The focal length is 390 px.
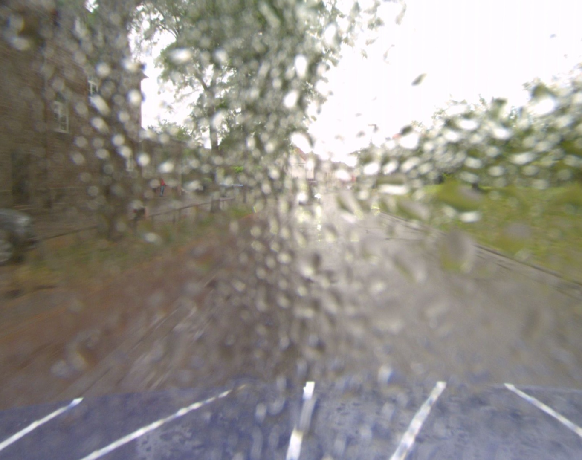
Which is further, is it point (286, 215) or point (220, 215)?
point (286, 215)

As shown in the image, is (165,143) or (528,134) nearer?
(528,134)

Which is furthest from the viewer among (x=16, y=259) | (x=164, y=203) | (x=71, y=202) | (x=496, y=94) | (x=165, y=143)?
(x=165, y=143)

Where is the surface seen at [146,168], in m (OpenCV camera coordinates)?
(-11.36, -5.04, 31.15)

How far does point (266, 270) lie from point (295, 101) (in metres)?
13.0

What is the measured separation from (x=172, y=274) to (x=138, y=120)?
83.7ft

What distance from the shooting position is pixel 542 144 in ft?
38.0

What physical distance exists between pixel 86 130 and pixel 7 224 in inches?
695

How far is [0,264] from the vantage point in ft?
24.7

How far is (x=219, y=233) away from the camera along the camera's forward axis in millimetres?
13113

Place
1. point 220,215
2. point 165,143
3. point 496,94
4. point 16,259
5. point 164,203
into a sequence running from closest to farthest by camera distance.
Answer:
point 16,259 < point 220,215 < point 496,94 < point 164,203 < point 165,143

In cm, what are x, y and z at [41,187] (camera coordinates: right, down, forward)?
(-1214, -216, 1963)

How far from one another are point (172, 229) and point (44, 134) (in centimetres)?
1120

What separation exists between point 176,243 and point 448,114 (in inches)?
636

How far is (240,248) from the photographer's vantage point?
10.3 meters

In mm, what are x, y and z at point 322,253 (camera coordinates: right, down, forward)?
(798, 516, 9407)

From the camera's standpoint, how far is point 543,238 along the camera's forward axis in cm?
943

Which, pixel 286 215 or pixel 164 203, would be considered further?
pixel 164 203

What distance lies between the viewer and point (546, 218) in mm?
10937

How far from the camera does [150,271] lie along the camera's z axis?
767 cm

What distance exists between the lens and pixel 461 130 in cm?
1892

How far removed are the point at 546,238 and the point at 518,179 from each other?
1881cm

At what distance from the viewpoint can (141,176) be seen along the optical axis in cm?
3016
